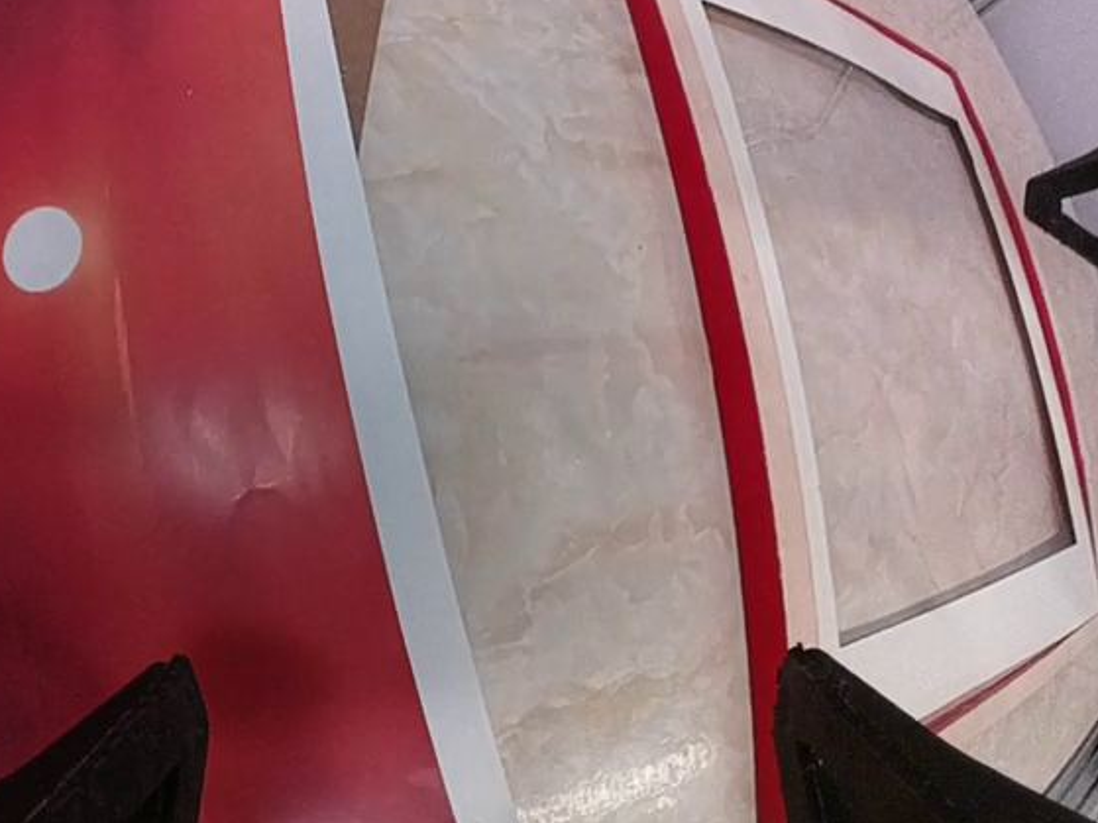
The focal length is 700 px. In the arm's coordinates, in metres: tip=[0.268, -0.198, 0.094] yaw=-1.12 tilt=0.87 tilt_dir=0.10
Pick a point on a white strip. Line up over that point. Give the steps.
White strip: at (439, 645)
Going straight down, the gripper lands at: (364, 661)
Gap right in the picture ≈ 0.021 m
Gap up in the picture ≈ 0.003 m
Picture right, in the arm's axes = (cos(yaw), sin(yaw)) = (cos(-1.12), sin(-1.12)) = (0.436, -0.900)
Picture up, in the arm's axes = (-sin(yaw), cos(yaw)) = (0.900, 0.436)
Move = gap right × picture right + gap up × picture up = 0.021 × (0.436, -0.900) + 0.003 × (0.900, 0.436) = (0.012, -0.018) m
New position = tip + move = (0.268, -0.198) + (0.012, -0.018) = (0.280, -0.216) m
Length of the move = √(0.012² + (-0.018)²) = 0.022 m
Already lined up (within 0.02 m)? 0.022 ≥ 0.02, so no
